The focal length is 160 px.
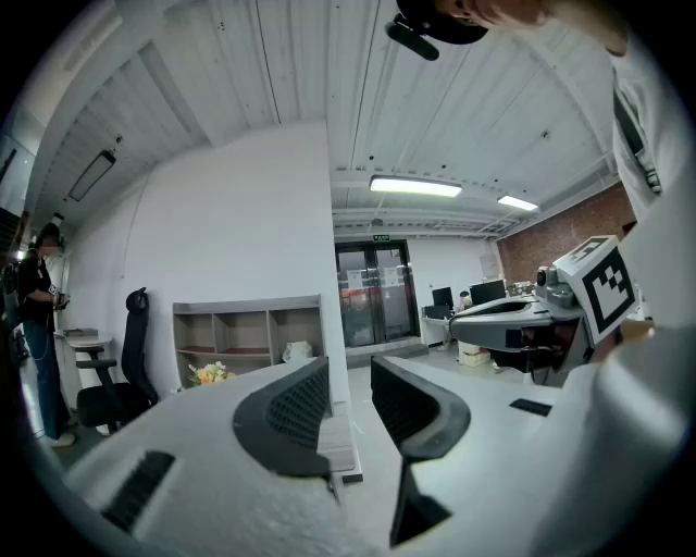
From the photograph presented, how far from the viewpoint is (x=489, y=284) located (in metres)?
1.71

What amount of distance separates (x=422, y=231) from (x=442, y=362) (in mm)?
2695

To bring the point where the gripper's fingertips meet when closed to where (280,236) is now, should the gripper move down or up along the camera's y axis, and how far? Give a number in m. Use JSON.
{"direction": "up", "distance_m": 0.294}

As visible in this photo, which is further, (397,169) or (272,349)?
(397,169)

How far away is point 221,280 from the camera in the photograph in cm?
81.8

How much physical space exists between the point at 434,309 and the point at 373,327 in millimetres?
1279

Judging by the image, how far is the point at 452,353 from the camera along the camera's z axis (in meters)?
2.70

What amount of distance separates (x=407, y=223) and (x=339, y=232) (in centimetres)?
147.3

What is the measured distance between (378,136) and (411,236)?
8.479 ft

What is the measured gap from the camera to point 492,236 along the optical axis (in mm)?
3728

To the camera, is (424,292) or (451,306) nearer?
(451,306)

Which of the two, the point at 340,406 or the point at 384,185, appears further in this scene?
the point at 384,185

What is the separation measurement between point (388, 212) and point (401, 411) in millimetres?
2871

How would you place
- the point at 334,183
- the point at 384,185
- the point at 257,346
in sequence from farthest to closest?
the point at 334,183 → the point at 384,185 → the point at 257,346

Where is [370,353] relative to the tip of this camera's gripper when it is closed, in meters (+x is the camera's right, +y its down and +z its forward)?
(0.451, 1.473, 3.057)

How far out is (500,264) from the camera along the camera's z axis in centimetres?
354.5

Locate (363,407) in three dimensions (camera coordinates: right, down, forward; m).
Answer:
(0.179, 1.447, 1.560)

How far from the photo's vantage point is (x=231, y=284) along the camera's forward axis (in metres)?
0.82

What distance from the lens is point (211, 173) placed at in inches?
36.97

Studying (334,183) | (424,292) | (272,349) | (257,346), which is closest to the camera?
(272,349)

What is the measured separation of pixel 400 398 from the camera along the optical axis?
6.8 cm

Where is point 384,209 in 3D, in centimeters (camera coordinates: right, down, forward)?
(59.2, -111.4, 251.0)

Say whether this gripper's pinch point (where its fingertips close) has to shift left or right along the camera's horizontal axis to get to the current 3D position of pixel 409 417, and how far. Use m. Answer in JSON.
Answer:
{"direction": "right", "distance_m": 0.021}

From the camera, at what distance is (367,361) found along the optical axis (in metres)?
2.92

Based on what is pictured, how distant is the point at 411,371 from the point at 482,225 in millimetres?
4777

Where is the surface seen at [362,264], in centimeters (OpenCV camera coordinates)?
(32.3, -29.0, 353.6)

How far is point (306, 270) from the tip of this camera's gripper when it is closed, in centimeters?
80.7
